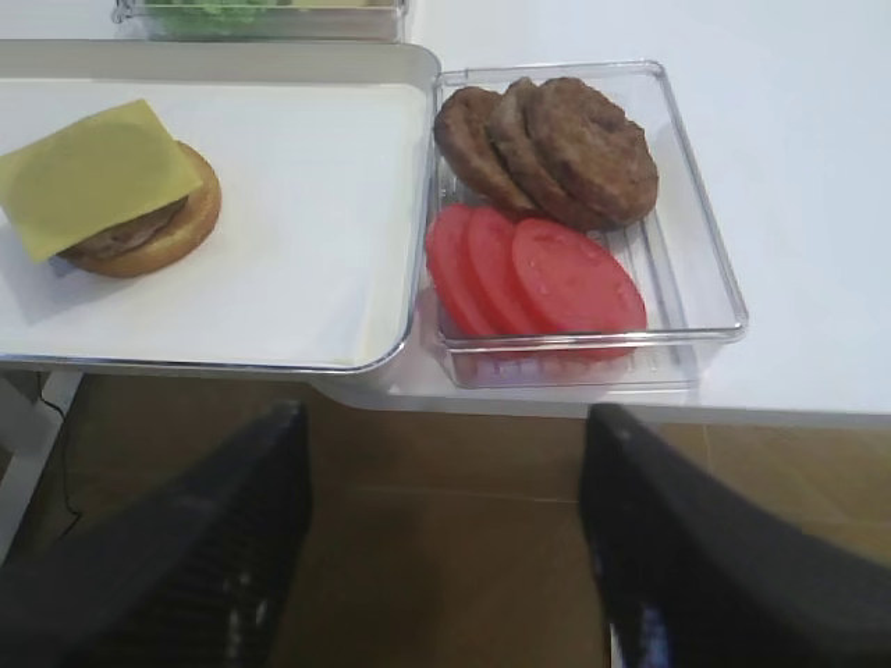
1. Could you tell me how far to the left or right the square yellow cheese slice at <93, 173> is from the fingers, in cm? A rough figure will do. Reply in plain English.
The left-right offset of the square yellow cheese slice at <93, 173> with respect to the end effector is 19 centimetres to the left.
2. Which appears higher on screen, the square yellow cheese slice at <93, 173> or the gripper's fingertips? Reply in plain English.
The square yellow cheese slice at <93, 173> is higher in the 2D image.
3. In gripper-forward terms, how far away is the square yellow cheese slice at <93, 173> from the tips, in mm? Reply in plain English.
The fingertips would come level with the square yellow cheese slice at <93, 173> after a forward move of 261 millimetres.
